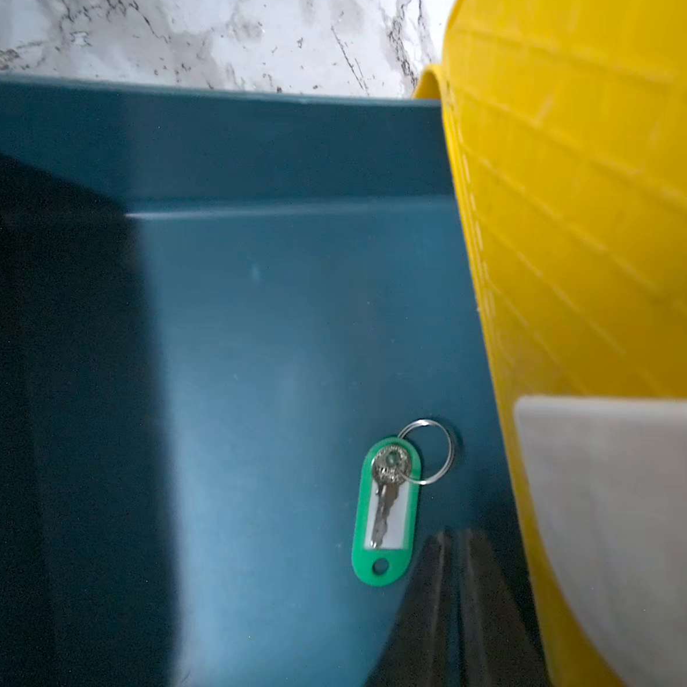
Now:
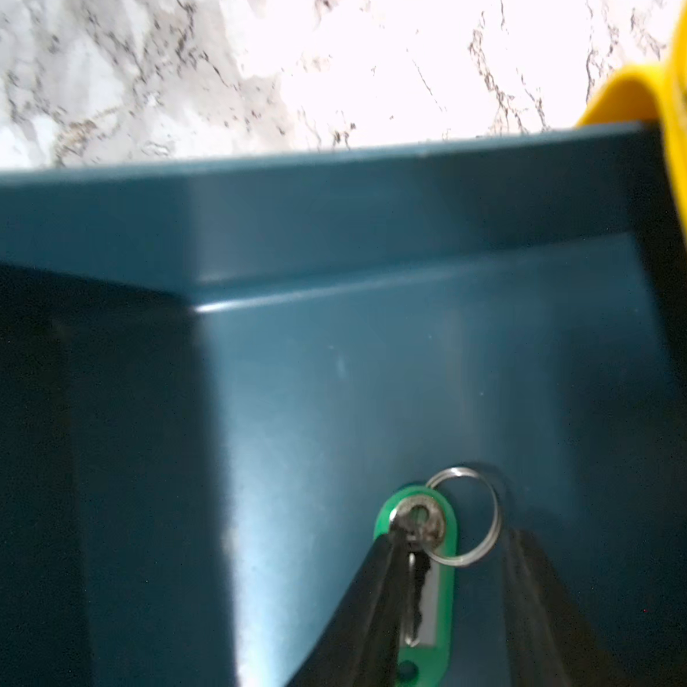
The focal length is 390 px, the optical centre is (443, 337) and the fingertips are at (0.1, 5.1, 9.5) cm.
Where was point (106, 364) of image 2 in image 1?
[51, 255]
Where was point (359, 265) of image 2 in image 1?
[272, 194]
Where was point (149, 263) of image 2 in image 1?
[95, 168]
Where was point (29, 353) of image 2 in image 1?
out of view
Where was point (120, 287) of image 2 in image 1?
[71, 187]
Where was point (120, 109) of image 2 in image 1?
[45, 43]
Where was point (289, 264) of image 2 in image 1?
[215, 186]
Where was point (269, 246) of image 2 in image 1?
[197, 168]
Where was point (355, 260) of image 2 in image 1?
[269, 190]
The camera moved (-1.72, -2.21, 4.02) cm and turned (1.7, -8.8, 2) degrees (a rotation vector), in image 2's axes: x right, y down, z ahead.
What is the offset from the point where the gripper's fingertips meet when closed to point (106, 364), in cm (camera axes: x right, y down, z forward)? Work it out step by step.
Same point in image 1: (51, 255)
Lens distortion: small, but non-square pixels can throw off triangulation
Estimated depth ≈ 9.8 cm
Right of the camera = (x - centre x) * depth / focal length = (106 - 443) * 9.8 / 390 = -8.5 cm
Down from the camera = (y - centre y) * depth / focal length = (364 - 337) * 9.8 / 390 = 0.7 cm
From the fingertips = (right, down, depth) - fingertips = (-8.5, 0.7, 9.8) - (0.1, 5.1, 9.5) = (-8.6, -4.4, 0.3) cm
Between the fingers? no
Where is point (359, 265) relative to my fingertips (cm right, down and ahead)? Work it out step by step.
Same point in image 1: (272, 194)
Lens distortion: small, but non-square pixels can throw off triangulation
Estimated depth ≈ 10.4 cm
Right of the camera = (x - centre x) * depth / focal length = (359 - 443) * 10.4 / 390 = -2.2 cm
Down from the camera = (y - centre y) * depth / focal length = (265 - 337) * 10.4 / 390 = -1.9 cm
From the fingertips = (right, down, depth) - fingertips = (-2.2, -1.9, 10.4) - (0.1, 5.1, 9.5) = (-2.3, -7.0, 0.9) cm
Between the fingers? no
